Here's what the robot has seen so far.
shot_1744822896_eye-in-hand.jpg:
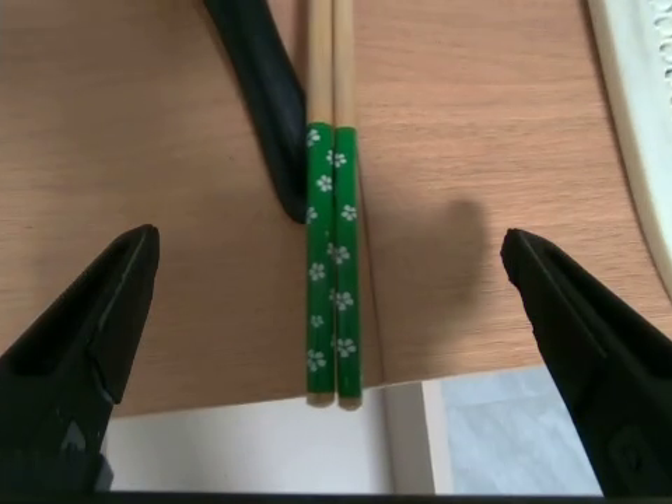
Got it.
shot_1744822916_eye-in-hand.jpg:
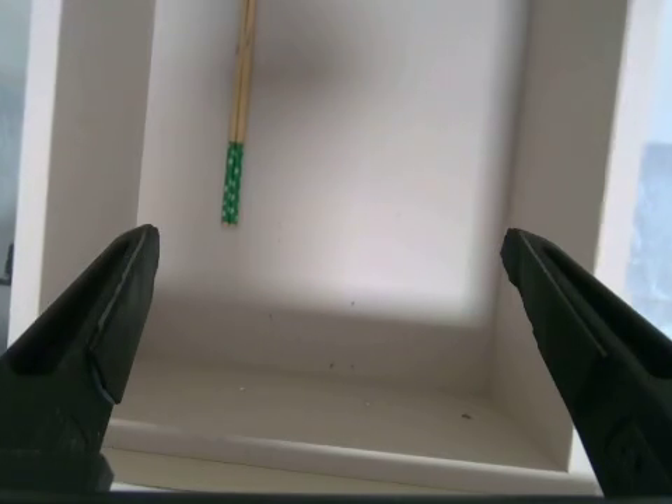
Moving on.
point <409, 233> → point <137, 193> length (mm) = 249
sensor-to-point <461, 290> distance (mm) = 416
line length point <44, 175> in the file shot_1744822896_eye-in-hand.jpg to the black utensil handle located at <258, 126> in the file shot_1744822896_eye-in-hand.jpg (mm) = 70
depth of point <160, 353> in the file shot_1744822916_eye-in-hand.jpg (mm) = 413
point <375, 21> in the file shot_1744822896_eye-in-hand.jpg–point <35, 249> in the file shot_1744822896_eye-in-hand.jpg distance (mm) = 140
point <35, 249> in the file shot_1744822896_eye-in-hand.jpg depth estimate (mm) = 134
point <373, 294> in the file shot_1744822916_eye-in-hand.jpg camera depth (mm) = 418
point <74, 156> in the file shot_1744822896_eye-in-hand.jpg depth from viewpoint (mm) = 140
